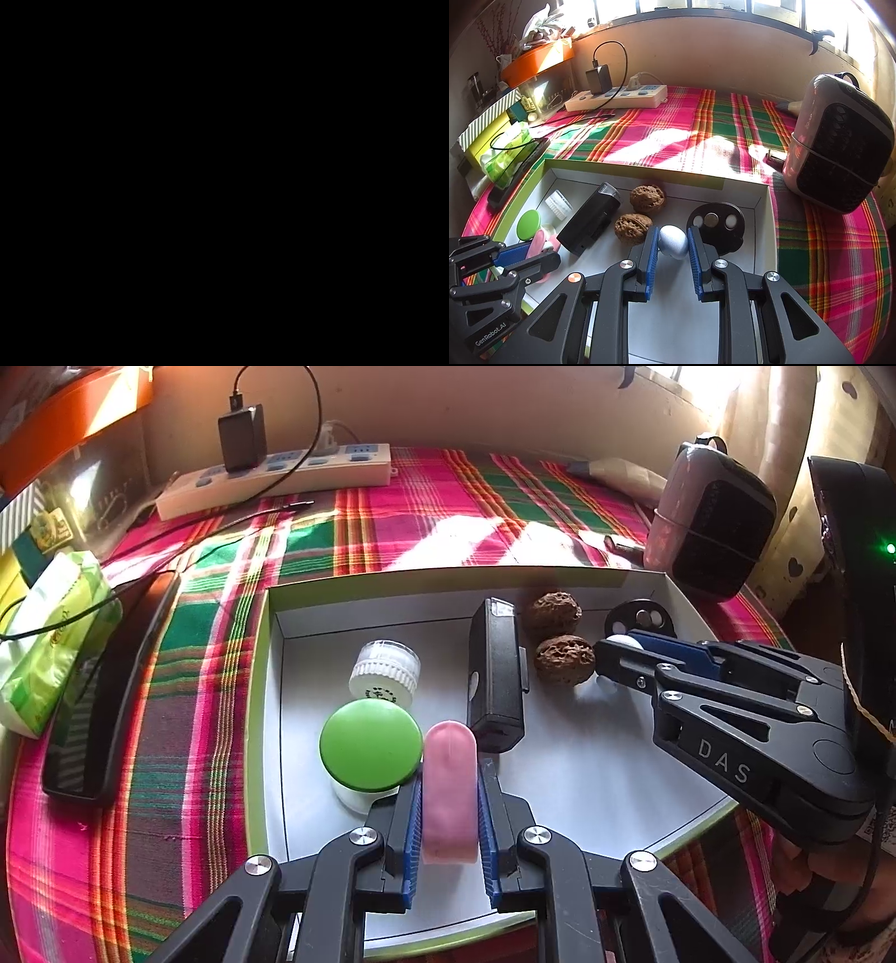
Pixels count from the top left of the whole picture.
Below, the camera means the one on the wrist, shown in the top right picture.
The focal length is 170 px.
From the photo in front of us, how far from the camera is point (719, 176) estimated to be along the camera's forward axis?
13.0 centimetres

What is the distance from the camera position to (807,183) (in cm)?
12.8

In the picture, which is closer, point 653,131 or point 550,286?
point 550,286

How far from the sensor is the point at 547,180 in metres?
0.174

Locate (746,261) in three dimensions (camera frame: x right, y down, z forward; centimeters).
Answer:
(5.9, 5.8, 11.8)

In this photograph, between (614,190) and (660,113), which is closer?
(614,190)

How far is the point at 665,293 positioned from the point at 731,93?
402 mm

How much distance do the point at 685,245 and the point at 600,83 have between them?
0.366 meters

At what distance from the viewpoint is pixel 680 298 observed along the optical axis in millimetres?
106

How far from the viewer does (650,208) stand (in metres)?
0.132

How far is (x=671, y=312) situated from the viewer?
99mm

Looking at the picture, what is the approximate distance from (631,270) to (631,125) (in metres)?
0.229

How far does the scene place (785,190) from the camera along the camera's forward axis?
0.160m

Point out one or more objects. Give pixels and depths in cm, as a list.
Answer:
- dark disc (717, 224): 11.9 cm

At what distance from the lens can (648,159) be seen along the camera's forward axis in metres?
0.200

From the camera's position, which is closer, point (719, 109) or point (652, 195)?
point (652, 195)

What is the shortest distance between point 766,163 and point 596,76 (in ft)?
1.187

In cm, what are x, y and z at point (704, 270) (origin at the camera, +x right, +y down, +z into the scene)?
(1.5, 3.9, 7.2)
